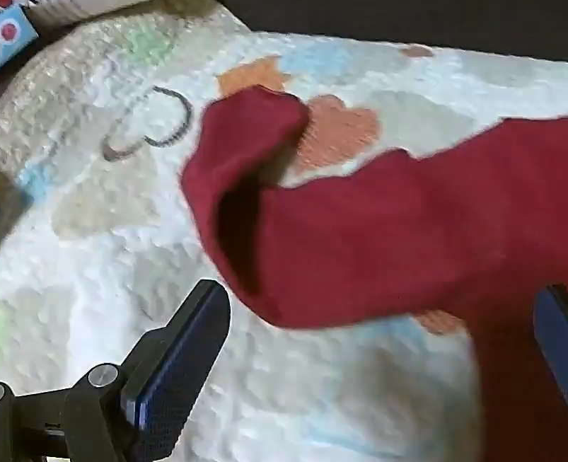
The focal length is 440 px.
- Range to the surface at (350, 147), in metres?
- 0.281 m or so.
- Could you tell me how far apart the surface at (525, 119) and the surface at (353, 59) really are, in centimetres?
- I get 16.2 cm.
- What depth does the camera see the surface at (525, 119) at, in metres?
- Somewhere near 0.236 m.
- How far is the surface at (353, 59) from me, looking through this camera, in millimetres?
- Close to 344 mm.
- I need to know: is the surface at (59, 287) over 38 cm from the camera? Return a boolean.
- false
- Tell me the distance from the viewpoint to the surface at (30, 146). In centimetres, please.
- That's 38.9 cm.
